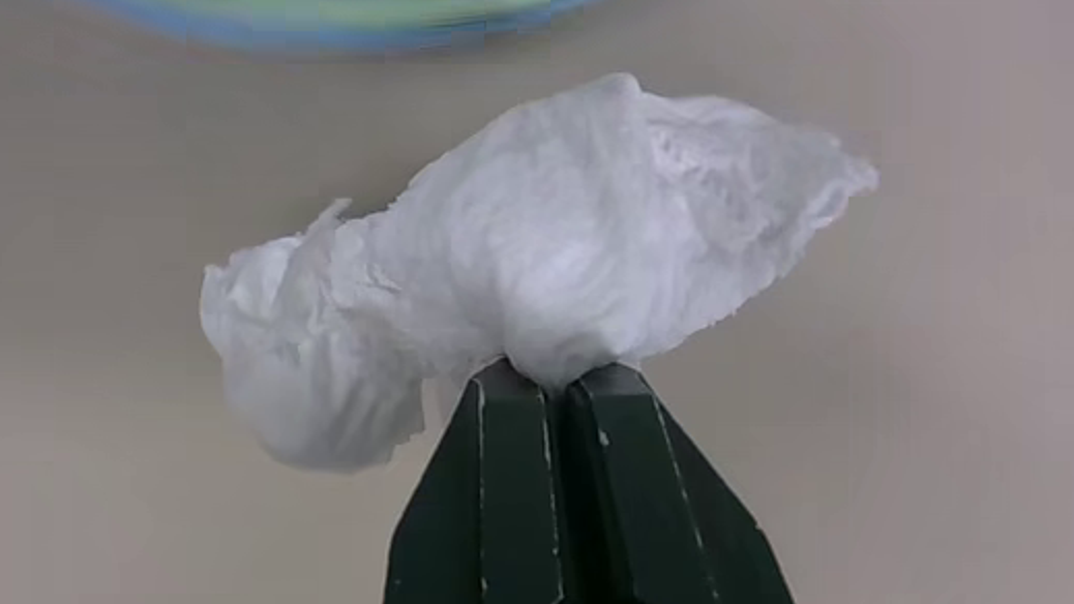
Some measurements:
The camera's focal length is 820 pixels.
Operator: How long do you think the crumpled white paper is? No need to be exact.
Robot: It comes to about 81mm.
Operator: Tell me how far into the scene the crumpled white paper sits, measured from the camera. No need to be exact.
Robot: It's about 88mm away.
